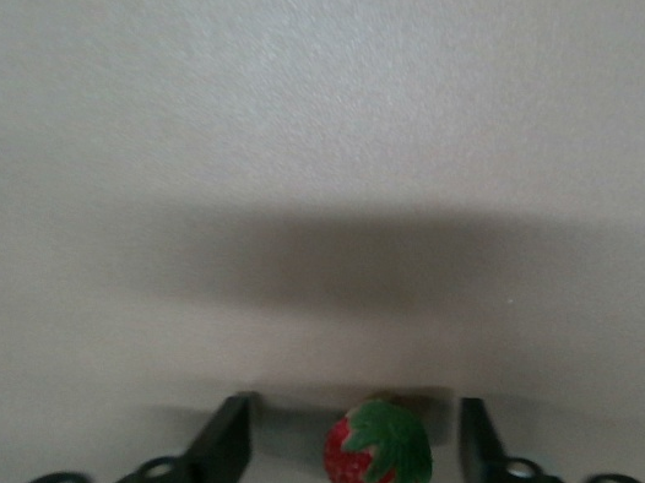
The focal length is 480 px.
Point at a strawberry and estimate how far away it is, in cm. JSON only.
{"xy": [378, 454], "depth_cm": 13.0}
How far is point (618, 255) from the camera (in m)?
0.148
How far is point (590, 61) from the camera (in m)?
0.138
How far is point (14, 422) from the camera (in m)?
0.151
